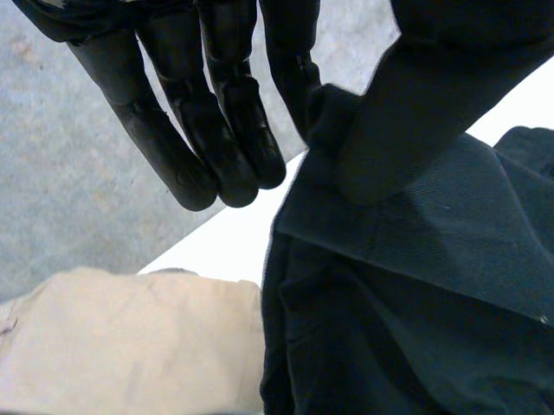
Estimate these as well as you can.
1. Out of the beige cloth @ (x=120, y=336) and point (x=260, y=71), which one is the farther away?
Point (x=260, y=71).
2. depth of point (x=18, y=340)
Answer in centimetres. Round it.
28cm.
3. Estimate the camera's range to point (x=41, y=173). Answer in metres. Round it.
0.50m.
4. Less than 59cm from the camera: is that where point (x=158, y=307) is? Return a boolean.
True
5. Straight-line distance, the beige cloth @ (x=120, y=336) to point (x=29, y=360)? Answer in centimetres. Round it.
7cm.
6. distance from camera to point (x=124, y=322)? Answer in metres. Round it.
0.33m.
